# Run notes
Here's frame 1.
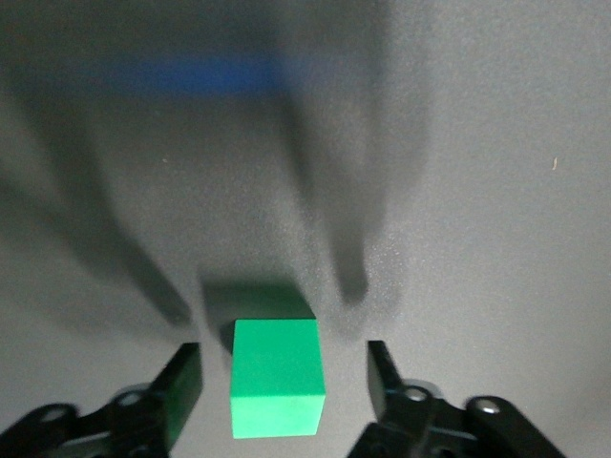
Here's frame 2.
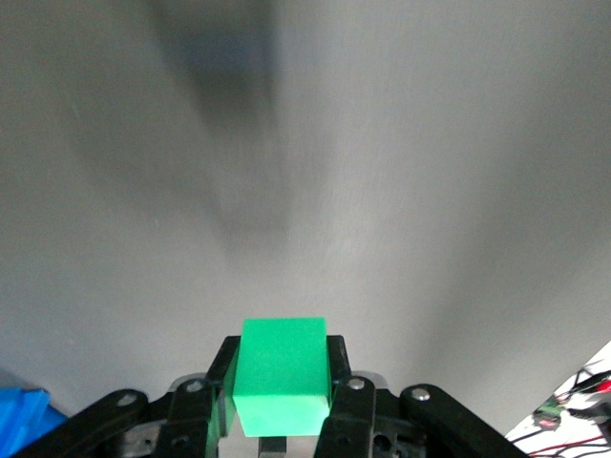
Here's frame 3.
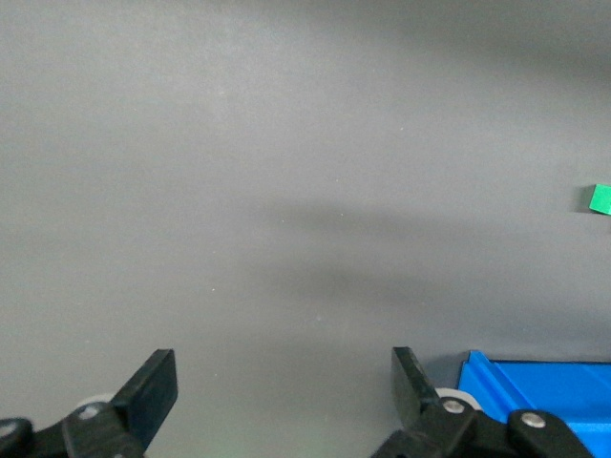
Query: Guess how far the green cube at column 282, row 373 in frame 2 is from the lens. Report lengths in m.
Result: 0.14m.
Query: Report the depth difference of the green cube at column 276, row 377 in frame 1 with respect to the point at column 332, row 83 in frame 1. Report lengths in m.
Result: 0.05m.
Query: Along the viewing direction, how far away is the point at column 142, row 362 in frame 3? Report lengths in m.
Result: 0.56m.
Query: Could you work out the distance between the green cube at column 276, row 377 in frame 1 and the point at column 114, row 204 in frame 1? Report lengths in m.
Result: 0.08m.
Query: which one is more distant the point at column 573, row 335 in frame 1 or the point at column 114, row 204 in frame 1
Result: The point at column 573, row 335 in frame 1.
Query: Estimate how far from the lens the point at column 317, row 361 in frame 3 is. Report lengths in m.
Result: 0.57m.
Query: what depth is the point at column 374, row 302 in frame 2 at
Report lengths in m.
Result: 0.31m.
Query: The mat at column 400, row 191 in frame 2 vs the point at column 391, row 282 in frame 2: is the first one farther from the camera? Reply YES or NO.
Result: NO.
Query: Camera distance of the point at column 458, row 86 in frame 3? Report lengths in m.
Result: 0.46m.
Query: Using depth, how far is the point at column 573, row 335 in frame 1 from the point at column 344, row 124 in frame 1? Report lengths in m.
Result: 0.17m.
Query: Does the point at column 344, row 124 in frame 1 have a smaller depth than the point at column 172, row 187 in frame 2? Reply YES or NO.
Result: YES.
